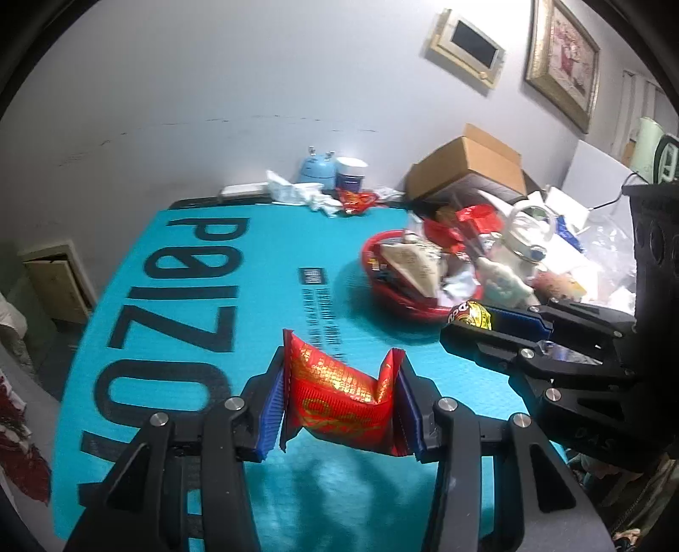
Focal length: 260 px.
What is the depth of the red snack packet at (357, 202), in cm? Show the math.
True size ≈ 6.9 cm
Opposite edges: (340, 201), (372, 204)
Size in the image = √((372 − 340)² + (204 − 201)²) = 32 px
Distance = focal length × true size / size in the image = 260 × 6.9 / 32 = 56.1 cm
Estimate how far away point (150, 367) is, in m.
0.225
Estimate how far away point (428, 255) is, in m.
0.273
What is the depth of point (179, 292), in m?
0.314
